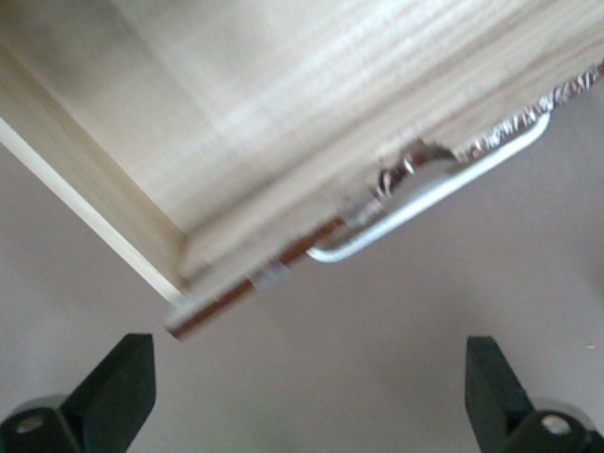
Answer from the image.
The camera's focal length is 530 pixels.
Prompt: Along the line the hand is pointing, how far ahead of the fingertips does the drawer at column 292, row 7 lie?
A: 55 millimetres
B: 146 millimetres
C: 237 millimetres
D: 90 millimetres
Response: B

Prompt: What planar nudge makes the fingers point straight at the drawer at column 292, row 7?
A: 19 millimetres to the left, 137 millimetres down
B: 19 millimetres to the left, 137 millimetres up
Response: B

Prompt: how do i move the hand so it points straight at the handle at column 454, row 177, left/right and up/down
A: 70 millimetres to the right, 43 millimetres down
B: 70 millimetres to the left, 43 millimetres up
C: 70 millimetres to the left, 43 millimetres down
D: 70 millimetres to the right, 43 millimetres up
Response: D

Prompt: What distance separates the handle at column 454, row 177 from the camera?
A: 540 millimetres
B: 85 millimetres
C: 157 millimetres
D: 292 millimetres
Response: D

